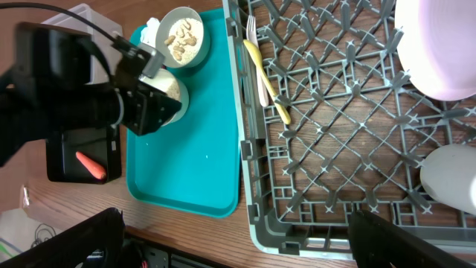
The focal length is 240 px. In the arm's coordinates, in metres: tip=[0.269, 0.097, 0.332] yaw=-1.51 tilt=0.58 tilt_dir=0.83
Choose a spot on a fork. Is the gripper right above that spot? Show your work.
Fork: pixel (251, 37)
Spot straight below the gripper: (320, 151)
Error right in the image ≈ -0.113 m
Error up in the image ≈ 0.193 m
Image right, in the arm's axes = (cos(yaw), sin(yaw)) = (cos(-1.51), sin(-1.51)) = (0.061, -0.998)
Image up, in the arm's axes = (-sin(yaw), cos(yaw)) = (0.998, 0.061)
Move = error right × image right + error up × image up = -0.113 × (0.061, -0.998) + 0.193 × (0.998, 0.061) = (0.186, 0.125) m
Target = tip + move = (0.269, 0.097) + (0.186, 0.125) = (0.455, 0.222) m
Distance to move = √(0.186² + 0.125²) = 0.224 m
Lined up (within 0.02 m)? 0.224 ≥ 0.02, so no
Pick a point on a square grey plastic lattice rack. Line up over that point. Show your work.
Square grey plastic lattice rack: pixel (331, 164)
Spot straight below the gripper: (320, 151)
Error right in the image ≈ 0.020 m
Error up in the image ≈ -0.016 m
Image right, in the arm's axes = (cos(yaw), sin(yaw)) = (cos(-1.51), sin(-1.51)) = (0.061, -0.998)
Image up, in the arm's axes = (-sin(yaw), cos(yaw)) = (0.998, 0.061)
Move = error right × image right + error up × image up = 0.020 × (0.061, -0.998) + (-0.016) × (0.998, 0.061) = (-0.015, -0.021) m
Target = tip + move = (0.269, 0.097) + (-0.015, -0.021) = (0.254, 0.076) m
Distance to move = √((-0.015)² + (-0.021)²) = 0.026 m
Already lined up (within 0.02 m)? 0.026 ≥ 0.02, so no
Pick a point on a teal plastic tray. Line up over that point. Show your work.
Teal plastic tray: pixel (182, 163)
Spot straight below the gripper: (320, 151)
Error right in the image ≈ -0.286 m
Error up in the image ≈ -0.042 m
Image right, in the arm's axes = (cos(yaw), sin(yaw)) = (cos(-1.51), sin(-1.51)) = (0.061, -0.998)
Image up, in the arm's axes = (-sin(yaw), cos(yaw)) = (0.998, 0.061)
Move = error right × image right + error up × image up = -0.286 × (0.061, -0.998) + (-0.042) × (0.998, 0.061) = (-0.059, 0.283) m
Target = tip + move = (0.269, 0.097) + (-0.059, 0.283) = (0.210, 0.380) m
Distance to move = √((-0.059)² + 0.283²) = 0.289 m
Already lined up (within 0.02 m)? 0.289 ≥ 0.02, so no
